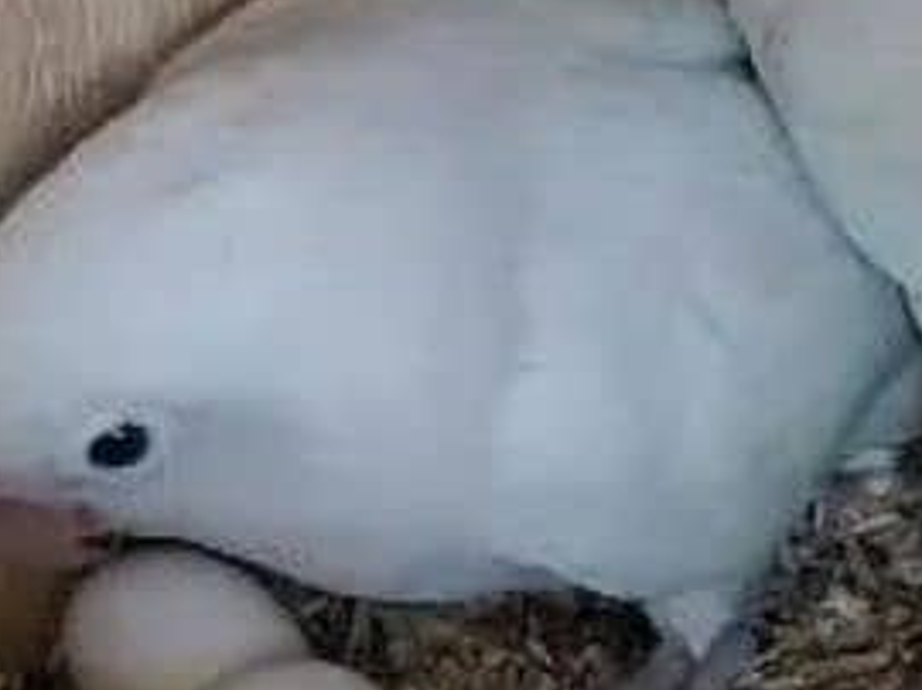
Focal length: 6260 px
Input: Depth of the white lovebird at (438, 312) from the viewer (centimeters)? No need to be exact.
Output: 47 centimeters
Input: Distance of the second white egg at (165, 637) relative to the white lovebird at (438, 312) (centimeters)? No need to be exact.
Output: 3 centimeters
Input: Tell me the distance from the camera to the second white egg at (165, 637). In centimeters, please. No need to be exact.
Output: 48 centimeters
